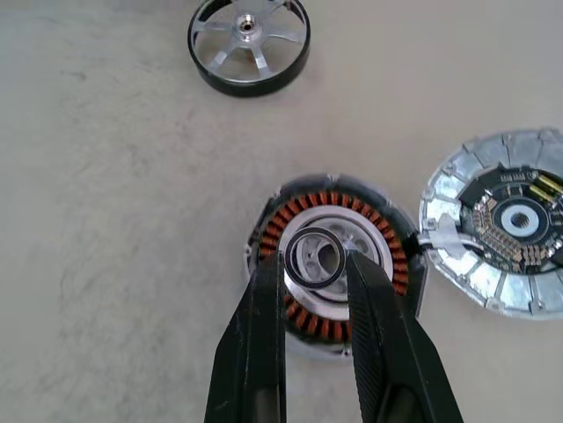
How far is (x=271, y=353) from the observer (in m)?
0.063

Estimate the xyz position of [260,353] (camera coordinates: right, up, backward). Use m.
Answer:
(-0.003, -0.026, -0.063)

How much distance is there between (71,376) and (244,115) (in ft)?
0.562

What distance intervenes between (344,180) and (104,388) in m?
0.148

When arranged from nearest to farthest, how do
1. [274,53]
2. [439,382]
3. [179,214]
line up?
[439,382]
[179,214]
[274,53]

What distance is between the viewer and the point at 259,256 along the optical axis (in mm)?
165

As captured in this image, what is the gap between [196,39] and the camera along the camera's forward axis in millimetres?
246

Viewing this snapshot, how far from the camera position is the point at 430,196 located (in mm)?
174

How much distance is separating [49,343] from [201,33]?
0.214m

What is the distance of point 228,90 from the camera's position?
0.230 meters

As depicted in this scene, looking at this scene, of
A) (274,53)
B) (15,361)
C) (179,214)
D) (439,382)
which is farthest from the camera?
(274,53)

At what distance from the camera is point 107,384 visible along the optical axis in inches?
5.70

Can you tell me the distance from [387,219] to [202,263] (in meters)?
0.099

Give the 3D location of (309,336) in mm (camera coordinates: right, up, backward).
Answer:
(14, -54, -149)

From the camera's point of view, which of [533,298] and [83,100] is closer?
[533,298]

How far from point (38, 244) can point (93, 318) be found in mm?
47

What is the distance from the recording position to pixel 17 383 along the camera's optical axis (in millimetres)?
139

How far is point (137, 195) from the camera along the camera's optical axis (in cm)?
19.1

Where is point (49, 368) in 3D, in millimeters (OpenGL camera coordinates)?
(-94, -66, -143)

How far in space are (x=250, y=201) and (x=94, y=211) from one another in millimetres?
83

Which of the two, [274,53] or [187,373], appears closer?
[187,373]

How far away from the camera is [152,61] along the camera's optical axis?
0.791ft
